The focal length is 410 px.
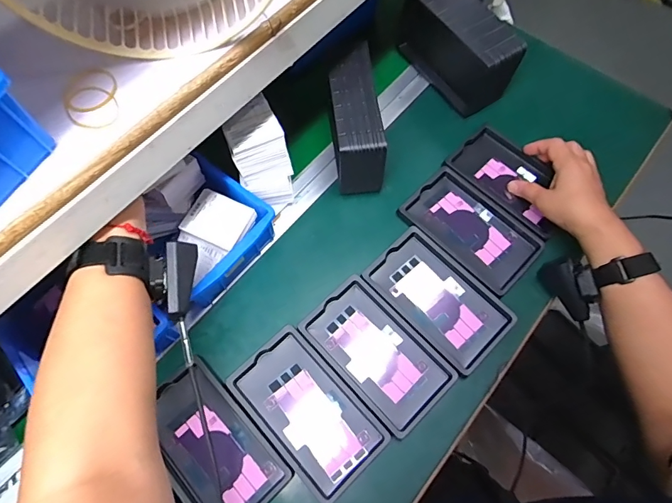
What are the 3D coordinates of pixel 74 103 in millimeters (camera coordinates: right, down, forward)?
(-190, -107, 299)

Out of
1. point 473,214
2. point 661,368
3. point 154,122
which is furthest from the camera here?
point 473,214

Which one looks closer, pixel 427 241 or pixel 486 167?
pixel 427 241

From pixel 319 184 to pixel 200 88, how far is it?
232mm

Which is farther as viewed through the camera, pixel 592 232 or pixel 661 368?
pixel 592 232

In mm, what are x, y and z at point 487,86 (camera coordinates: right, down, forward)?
(192, -211, 525)

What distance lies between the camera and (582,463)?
832mm

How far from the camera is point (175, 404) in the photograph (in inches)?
16.88

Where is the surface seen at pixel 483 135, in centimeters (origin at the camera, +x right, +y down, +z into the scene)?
(20.3, -16.0, 56.5)

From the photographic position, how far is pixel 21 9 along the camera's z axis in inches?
10.28

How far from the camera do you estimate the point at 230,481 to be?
0.41 meters

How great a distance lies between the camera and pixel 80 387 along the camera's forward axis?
272 mm

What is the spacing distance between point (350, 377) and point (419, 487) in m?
0.12

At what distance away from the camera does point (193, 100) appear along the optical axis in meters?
0.32

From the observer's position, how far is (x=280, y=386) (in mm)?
442

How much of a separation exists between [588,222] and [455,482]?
38.2 cm

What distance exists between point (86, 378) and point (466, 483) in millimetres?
490

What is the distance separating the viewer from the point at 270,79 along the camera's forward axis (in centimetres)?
37.2

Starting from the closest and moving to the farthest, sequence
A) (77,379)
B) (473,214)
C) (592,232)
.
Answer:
1. (77,379)
2. (592,232)
3. (473,214)

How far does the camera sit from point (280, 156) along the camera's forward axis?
46.9cm

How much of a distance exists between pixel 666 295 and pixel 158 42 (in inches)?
20.21

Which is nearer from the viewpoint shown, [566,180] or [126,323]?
[126,323]

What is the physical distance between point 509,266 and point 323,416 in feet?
0.90
